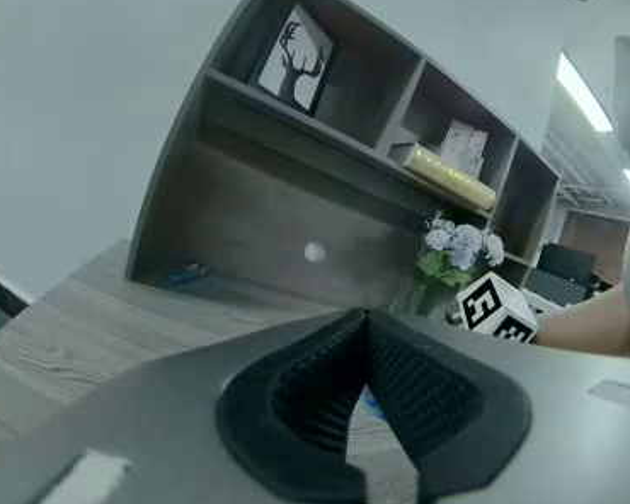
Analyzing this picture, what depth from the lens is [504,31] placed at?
46.7 centimetres

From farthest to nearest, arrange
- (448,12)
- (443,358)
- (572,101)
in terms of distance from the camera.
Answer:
1. (572,101)
2. (448,12)
3. (443,358)

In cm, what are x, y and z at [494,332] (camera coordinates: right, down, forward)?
(18.4, 9.6, 23.7)

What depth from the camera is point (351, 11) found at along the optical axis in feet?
0.988

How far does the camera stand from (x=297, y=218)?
0.545m

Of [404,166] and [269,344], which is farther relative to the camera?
[404,166]

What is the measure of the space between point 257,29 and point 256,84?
0.407 ft

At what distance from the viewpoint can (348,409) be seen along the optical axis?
4.26 inches

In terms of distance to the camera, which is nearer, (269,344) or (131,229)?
(269,344)

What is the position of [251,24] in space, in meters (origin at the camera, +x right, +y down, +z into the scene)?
(-0.128, -0.372, 0.329)

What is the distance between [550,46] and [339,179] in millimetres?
998

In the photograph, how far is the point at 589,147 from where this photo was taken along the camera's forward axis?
1.999 m

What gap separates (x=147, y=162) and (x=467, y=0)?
948 millimetres

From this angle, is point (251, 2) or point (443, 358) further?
point (251, 2)

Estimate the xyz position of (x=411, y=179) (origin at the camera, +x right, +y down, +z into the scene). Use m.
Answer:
(0.181, -0.133, 0.446)

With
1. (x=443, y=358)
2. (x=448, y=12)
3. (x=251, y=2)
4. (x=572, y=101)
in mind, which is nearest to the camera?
(x=443, y=358)

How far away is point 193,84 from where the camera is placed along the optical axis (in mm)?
304

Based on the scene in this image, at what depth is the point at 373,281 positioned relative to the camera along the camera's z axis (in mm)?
642

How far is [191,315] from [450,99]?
63.2 centimetres

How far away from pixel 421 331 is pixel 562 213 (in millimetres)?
6145

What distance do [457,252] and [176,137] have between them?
1.682ft

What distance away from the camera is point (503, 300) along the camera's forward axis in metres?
0.239

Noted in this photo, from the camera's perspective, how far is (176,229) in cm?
48.5
